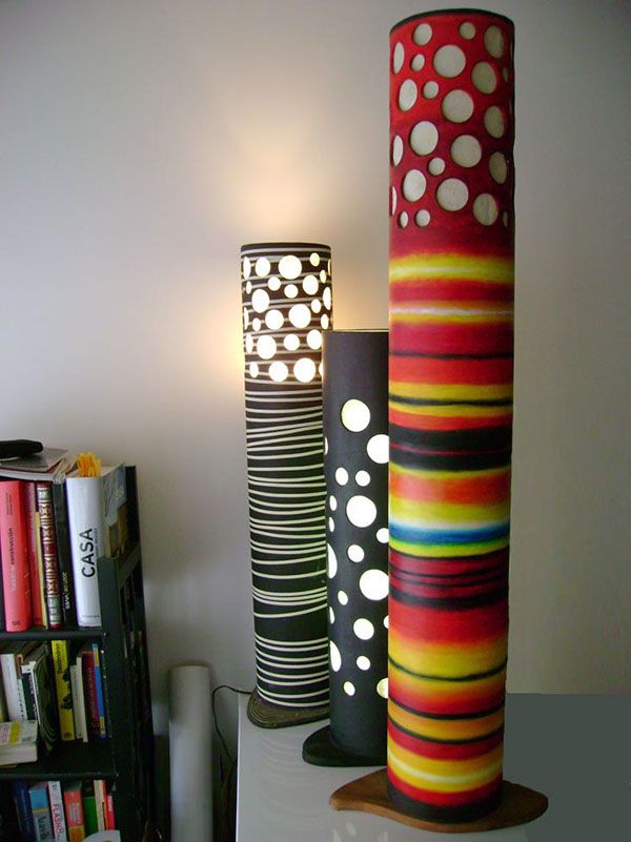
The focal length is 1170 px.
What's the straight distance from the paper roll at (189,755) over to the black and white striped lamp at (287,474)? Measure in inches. 23.4 in
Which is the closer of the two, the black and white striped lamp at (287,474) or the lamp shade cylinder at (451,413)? the lamp shade cylinder
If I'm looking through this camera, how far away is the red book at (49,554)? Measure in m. 1.977 m
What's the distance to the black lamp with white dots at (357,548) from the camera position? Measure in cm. 182.4 cm
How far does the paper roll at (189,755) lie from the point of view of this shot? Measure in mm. 2168 mm
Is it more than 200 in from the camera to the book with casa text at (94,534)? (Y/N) N
